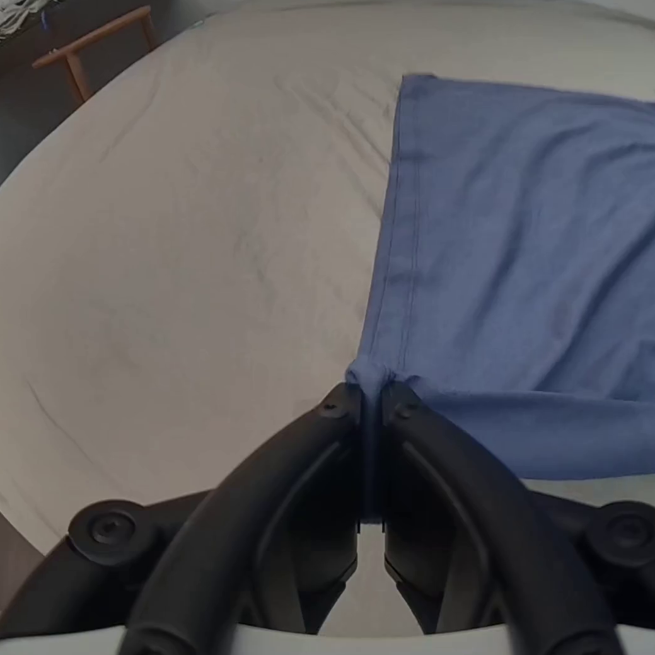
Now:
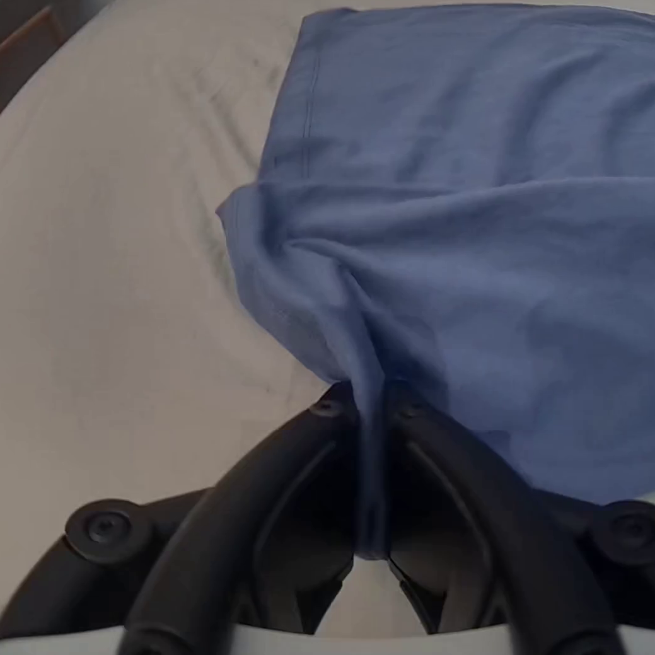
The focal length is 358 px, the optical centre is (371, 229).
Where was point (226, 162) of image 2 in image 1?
[364, 154]
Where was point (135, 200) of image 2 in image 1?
[298, 165]
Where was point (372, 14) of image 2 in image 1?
[448, 81]
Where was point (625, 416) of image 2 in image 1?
[582, 288]
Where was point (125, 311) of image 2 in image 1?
[300, 221]
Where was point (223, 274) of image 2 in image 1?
[371, 207]
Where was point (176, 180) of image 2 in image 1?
[329, 159]
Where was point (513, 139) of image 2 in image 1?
[530, 164]
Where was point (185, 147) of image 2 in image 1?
[332, 142]
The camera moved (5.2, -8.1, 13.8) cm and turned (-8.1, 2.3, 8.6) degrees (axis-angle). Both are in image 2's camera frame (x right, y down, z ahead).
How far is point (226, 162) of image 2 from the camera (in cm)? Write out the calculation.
In image 1: (364, 154)
Lens distortion: too large to triangulate
Estimated depth ≈ 20.2 cm
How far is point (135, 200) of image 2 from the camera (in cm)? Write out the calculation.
In image 1: (298, 165)
Lens distortion: too large to triangulate
Estimated depth ≈ 19.8 cm
